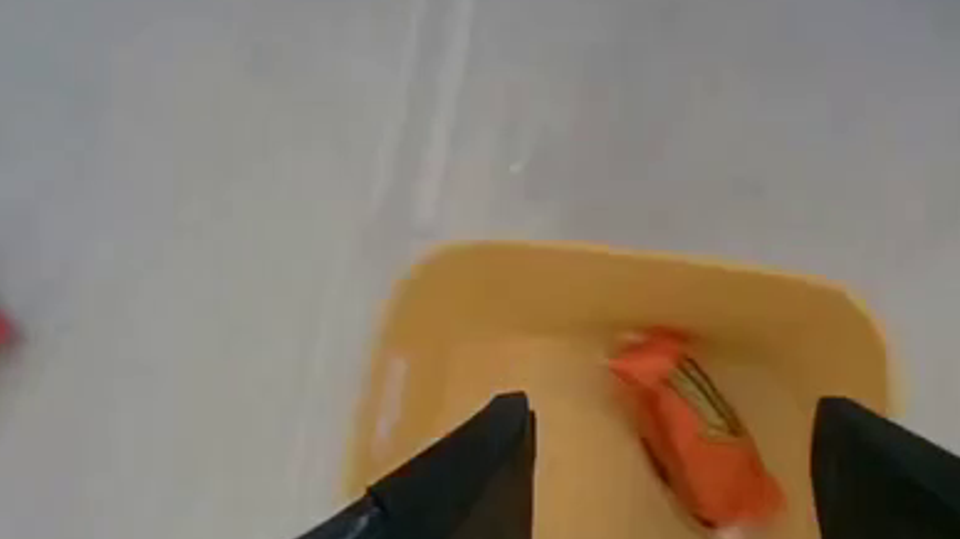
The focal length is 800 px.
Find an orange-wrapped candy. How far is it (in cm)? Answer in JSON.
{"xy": [698, 441], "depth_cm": 26.1}
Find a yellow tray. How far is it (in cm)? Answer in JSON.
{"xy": [510, 312], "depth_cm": 27.9}
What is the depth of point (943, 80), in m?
0.350
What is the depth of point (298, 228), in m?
0.321
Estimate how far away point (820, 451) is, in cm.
10.1
